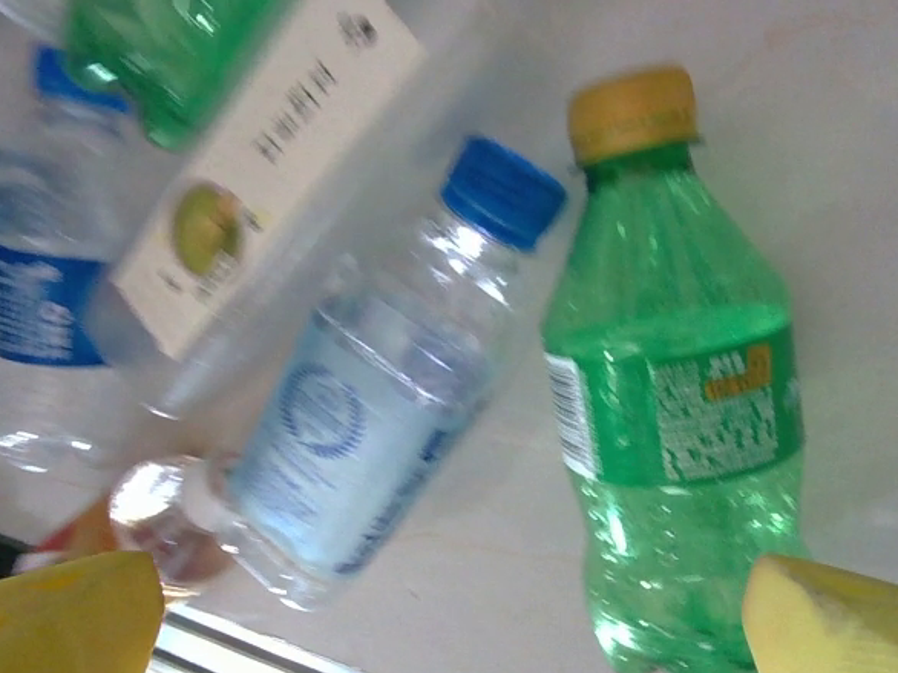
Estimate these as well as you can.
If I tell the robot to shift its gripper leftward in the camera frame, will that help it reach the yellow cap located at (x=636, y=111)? No
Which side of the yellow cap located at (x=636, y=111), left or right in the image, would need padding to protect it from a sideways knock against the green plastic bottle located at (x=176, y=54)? Left
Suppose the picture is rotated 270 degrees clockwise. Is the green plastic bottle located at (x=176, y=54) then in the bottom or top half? Bottom
